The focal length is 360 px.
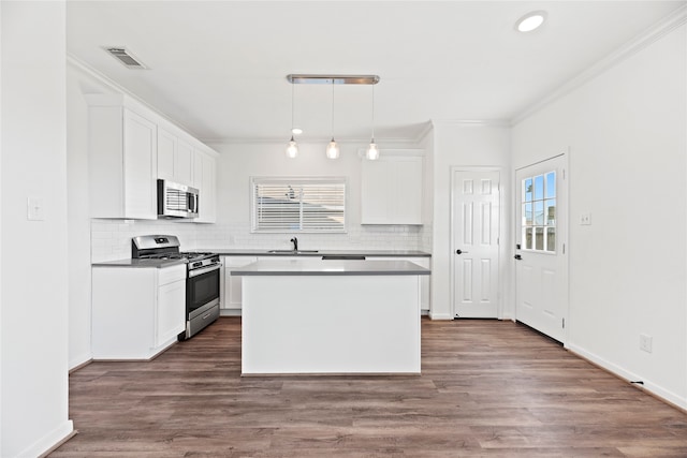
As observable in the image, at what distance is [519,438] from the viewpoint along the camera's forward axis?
6.85 ft

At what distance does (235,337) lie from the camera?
4039 millimetres

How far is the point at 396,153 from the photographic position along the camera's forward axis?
5.31m

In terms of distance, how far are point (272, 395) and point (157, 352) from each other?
153 cm

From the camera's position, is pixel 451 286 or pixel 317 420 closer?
pixel 317 420

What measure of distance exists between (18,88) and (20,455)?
1810 mm

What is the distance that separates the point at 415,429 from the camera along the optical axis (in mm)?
2158

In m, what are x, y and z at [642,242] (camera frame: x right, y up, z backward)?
(2.27, -0.11, -2.71)

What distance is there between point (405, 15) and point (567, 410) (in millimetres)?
2886

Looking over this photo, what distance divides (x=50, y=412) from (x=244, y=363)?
49.8 inches

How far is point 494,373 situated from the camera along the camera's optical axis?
3014 millimetres

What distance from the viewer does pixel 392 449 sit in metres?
1.96

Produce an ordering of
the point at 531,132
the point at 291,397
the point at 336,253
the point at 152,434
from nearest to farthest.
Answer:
the point at 152,434, the point at 291,397, the point at 531,132, the point at 336,253

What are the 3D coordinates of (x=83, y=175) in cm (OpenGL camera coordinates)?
(-234, 48, -321)

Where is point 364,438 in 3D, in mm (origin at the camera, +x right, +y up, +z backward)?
(122, -1216, -2074)

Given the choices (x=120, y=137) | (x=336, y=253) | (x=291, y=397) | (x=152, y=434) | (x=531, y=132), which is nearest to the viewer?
(x=152, y=434)

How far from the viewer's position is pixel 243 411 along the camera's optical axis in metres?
2.38

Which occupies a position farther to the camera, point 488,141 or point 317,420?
point 488,141

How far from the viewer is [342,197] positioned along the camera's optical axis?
575cm

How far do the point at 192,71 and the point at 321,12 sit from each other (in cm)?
152

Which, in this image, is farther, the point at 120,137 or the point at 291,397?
the point at 120,137

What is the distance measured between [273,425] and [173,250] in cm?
315

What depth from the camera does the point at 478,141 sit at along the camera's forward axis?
4820 millimetres
